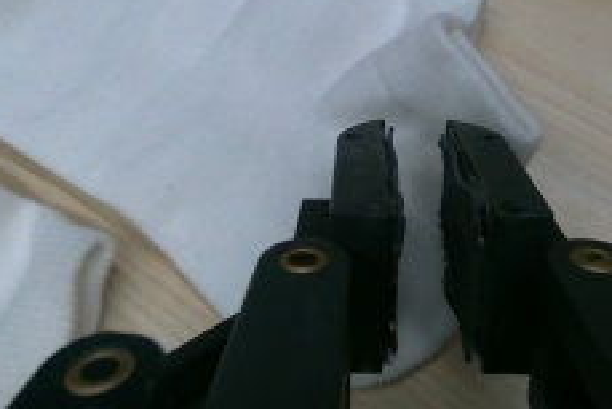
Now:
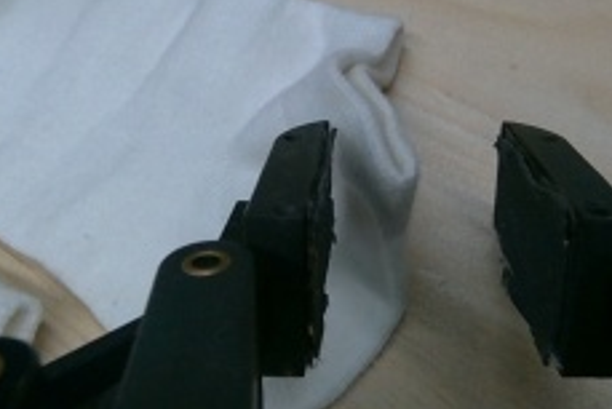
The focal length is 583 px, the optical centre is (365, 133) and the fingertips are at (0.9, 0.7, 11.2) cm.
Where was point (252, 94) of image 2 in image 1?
[338, 55]
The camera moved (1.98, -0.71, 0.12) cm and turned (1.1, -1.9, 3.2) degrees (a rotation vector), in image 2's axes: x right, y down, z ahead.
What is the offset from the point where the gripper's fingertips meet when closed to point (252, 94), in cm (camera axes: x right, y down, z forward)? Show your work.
Same point in image 1: (338, 55)
Lens distortion: small
Without the rotation = (338, 55) rotated by (-1.1, 1.9, -3.2) degrees = (353, 68)
Shift in x = 353 - 252 = 101 px
Pixels from centre = 353 - 365 = -12 px
Depth = (focal length * move right - pixels from centre * move ahead) / shift = (583 * 1.98 - (-12) * 0.12) / 101 = (1154.34 - (-1.44)) / 101 = 1155.78 / 101 = 11.4 cm
Right of the camera = (x - centre x) * depth / focal length = (252 - 365) * 11.4 / 583 = -2.2 cm
Down from the camera = (y - centre y) * depth / focal length = (94 - 133) * 11.4 / 583 = -0.8 cm
Offset = (right, down, depth) - fingertips = (-2.2, -0.8, 11.4) - (0.9, 0.7, 11.2) = (-3.1, -1.5, 0.2) cm
If I closed now, would that point be between the fingertips? maybe
